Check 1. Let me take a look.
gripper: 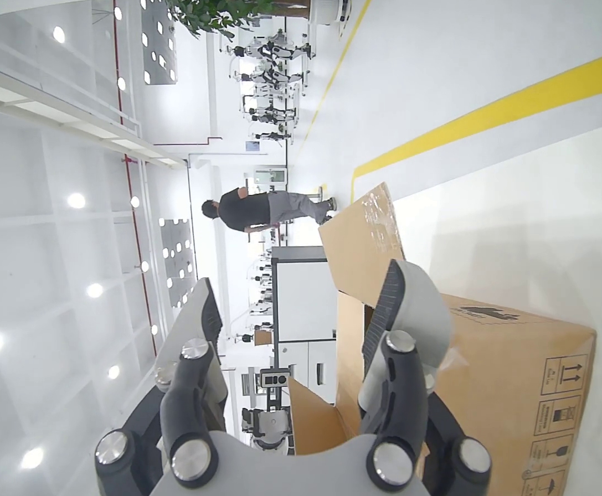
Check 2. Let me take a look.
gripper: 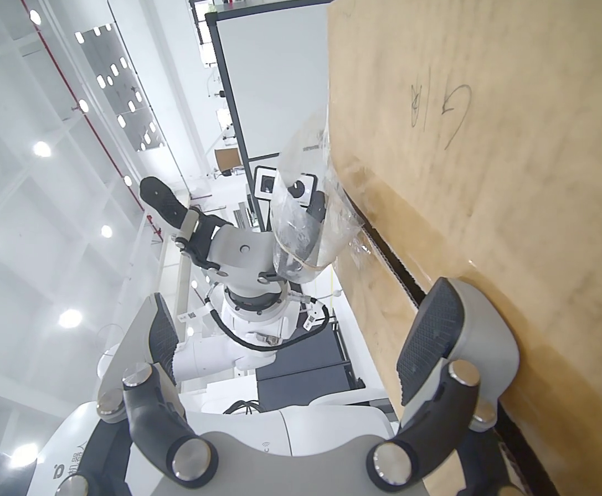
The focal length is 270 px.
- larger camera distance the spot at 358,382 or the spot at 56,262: the spot at 56,262
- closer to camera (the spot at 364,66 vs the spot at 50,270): the spot at 364,66
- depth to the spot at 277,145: 32 inches
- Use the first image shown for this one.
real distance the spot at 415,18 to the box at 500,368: 84 inches
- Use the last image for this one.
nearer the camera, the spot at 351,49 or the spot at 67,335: the spot at 351,49
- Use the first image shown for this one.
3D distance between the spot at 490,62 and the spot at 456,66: 9 inches
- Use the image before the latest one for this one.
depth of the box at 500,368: 8 inches
